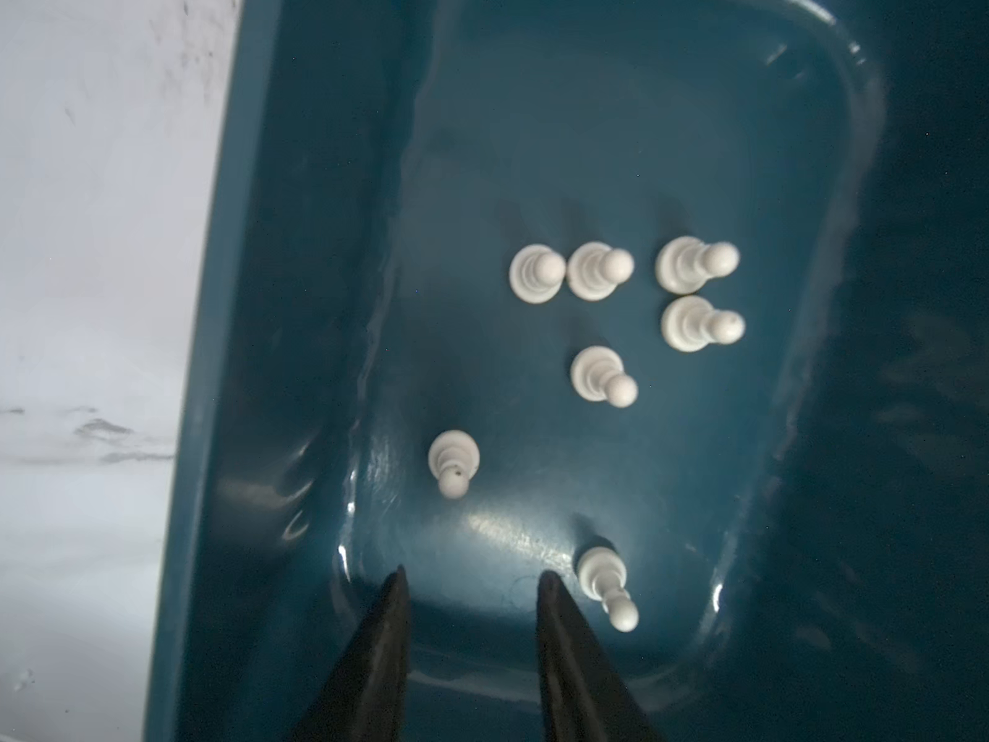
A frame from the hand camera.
Up-down offset from the TCP line to the small white plastic pawn @ (x=692, y=261), per the wrist camera, in millimetres?
58 millimetres up
The small white plastic pawn @ (x=692, y=261) right of the gripper?
Yes
What advance is still needed to bring the fingertips level with the small white plastic pawn @ (x=692, y=261), in millimetres?
~56 millimetres
